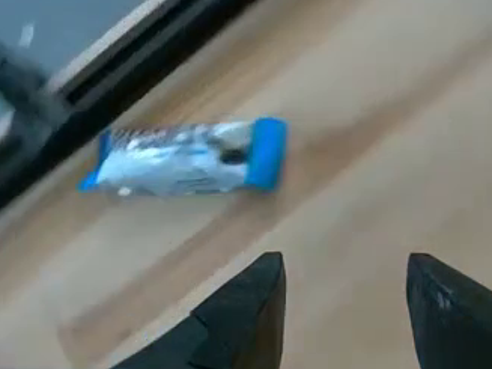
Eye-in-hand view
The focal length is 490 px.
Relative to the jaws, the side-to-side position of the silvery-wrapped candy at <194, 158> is 0.061 m left.
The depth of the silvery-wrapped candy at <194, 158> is 0.218 m.
